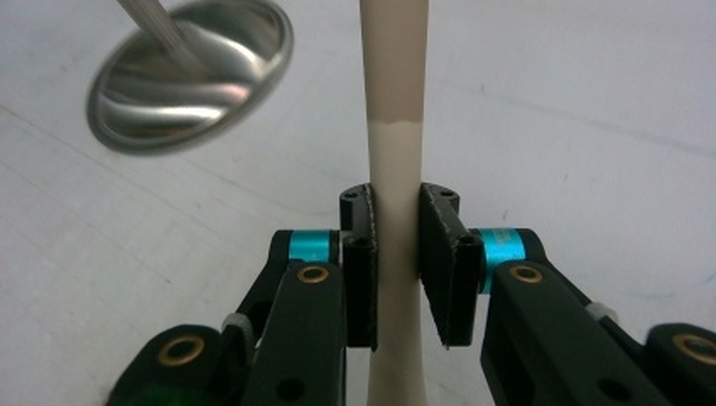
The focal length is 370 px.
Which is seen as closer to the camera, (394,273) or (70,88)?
(394,273)

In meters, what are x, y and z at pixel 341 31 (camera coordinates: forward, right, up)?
(0.233, -0.010, 0.108)

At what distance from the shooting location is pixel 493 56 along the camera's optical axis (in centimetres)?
19.7

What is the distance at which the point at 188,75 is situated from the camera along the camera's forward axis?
0.746 feet

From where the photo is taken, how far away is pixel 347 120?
0.644 ft

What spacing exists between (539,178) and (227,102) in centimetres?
17.3

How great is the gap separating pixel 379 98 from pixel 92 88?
0.26 meters

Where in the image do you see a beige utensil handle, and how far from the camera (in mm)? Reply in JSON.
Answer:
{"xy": [394, 76], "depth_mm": 81}

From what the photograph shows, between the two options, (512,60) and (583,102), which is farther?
(512,60)

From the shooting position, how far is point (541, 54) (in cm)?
19.1

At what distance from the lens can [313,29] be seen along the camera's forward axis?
9.42 inches

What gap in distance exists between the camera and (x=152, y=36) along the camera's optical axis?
22.4cm

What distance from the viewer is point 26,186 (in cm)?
22.3

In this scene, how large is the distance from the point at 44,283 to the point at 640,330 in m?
0.27

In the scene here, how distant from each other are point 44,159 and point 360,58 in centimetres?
21.0

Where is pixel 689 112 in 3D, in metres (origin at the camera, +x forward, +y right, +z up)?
(0.159, 0.145, 0.039)

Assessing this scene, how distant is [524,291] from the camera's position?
63 millimetres
